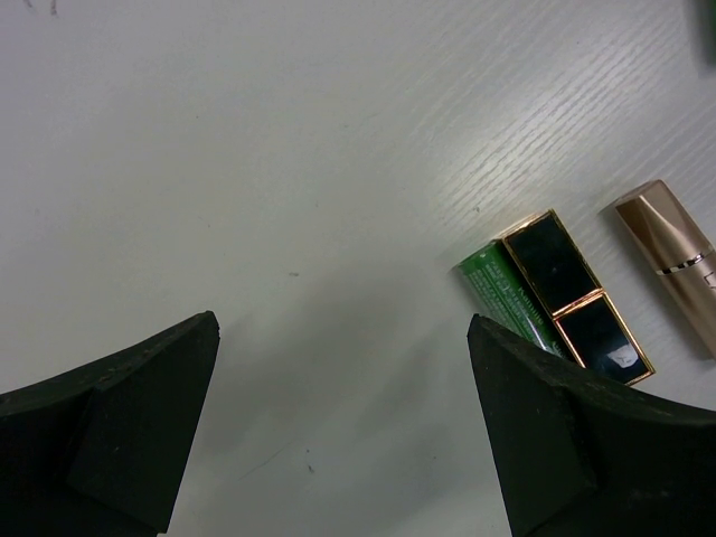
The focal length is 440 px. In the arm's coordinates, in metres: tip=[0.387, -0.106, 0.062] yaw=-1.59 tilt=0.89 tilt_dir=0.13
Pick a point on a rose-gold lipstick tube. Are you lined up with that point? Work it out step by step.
Rose-gold lipstick tube: at (667, 235)
Where the gripper would land if lowered vertically: (367, 309)
Gap right in the picture ≈ 0.118 m
Gap up in the picture ≈ 0.030 m
Picture right, in the arm's axes = (cos(yaw), sin(yaw)) = (cos(-1.59), sin(-1.59)) = (-0.019, -1.000)
Picture up, in the arm's axes = (-sin(yaw), cos(yaw)) = (1.000, -0.019)
Move = gap right × picture right + gap up × picture up = 0.118 × (-0.019, -1.000) + 0.030 × (1.000, -0.019) = (0.028, -0.119) m
Target = tip + move = (0.387, -0.106) + (0.028, -0.119) = (0.415, -0.225) m
Distance to move = √(0.028² + (-0.119)²) = 0.122 m
Lined up (within 0.02 m)? 0.122 ≥ 0.02, so no
